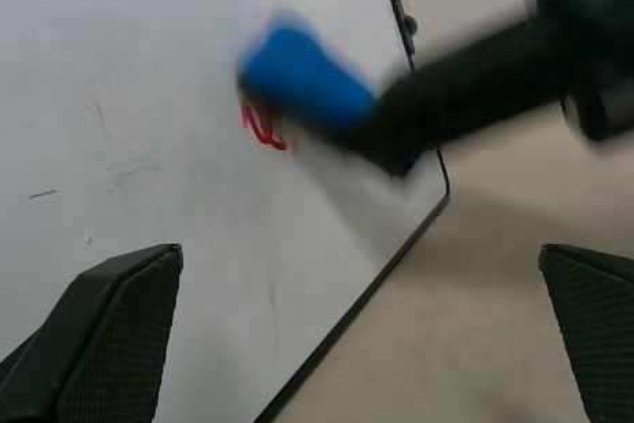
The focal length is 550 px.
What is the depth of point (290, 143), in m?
0.19
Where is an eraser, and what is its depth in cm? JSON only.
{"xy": [302, 75], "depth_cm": 16.9}
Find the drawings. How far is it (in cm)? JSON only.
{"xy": [262, 127], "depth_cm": 17.9}
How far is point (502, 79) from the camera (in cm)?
14.7
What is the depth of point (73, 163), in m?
0.12
